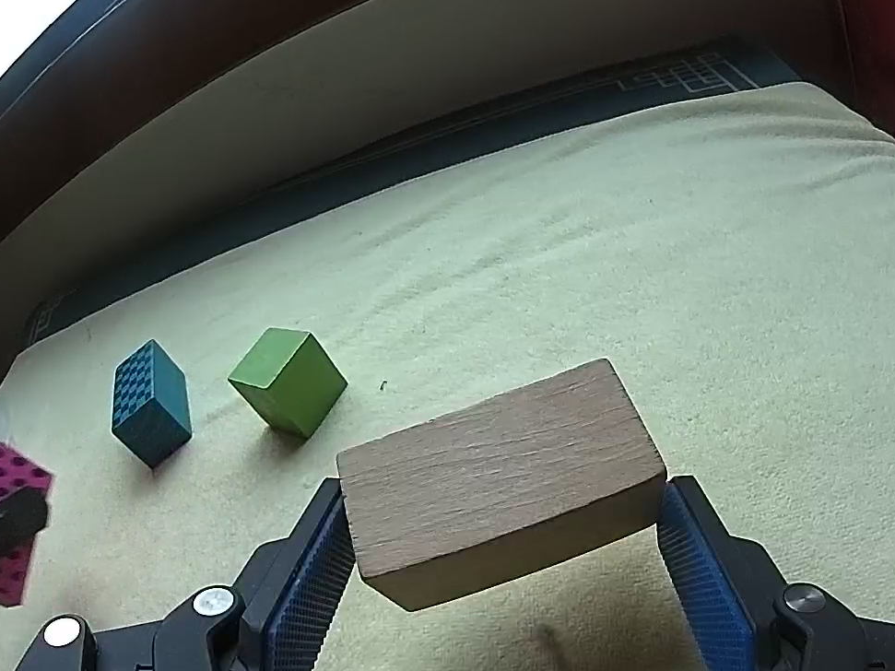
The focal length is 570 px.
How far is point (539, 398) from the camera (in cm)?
11.0
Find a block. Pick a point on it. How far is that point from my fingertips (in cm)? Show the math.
Where the fingertips would meet: pixel (517, 485), depth: about 12.9 cm
Block: pixel (507, 487), depth: about 9.9 cm
Forward = object depth - fingertip depth = 9.9 - 12.9 = -3.0 cm
Right of the fingertips: about -0.2 cm
Down from the fingertips: about -0.8 cm
Straight-line distance = sqrt(forward^2 + right^2 + down^2) = sqrt((-3.0)^2 + (-0.2)^2 + (-0.8)^2) = 3.1 cm
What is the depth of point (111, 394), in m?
0.285
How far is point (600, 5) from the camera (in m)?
0.361
